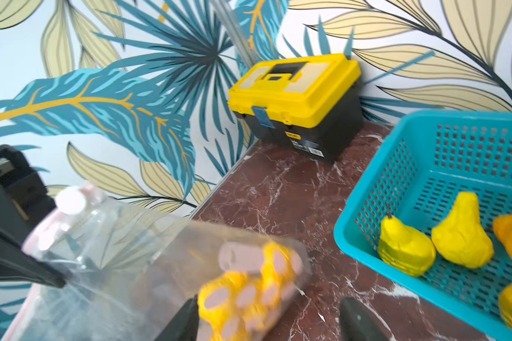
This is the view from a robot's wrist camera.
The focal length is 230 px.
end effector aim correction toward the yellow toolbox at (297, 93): 5.6 centimeters to the right; 2.7 centimeters up
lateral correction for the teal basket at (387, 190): right
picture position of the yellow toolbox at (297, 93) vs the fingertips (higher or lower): higher
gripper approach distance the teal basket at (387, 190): 26.4 centimeters
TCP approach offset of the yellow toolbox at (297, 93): 43.0 centimeters
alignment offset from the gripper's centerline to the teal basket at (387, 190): 19.3 centimeters to the right; 9.3 centimeters down
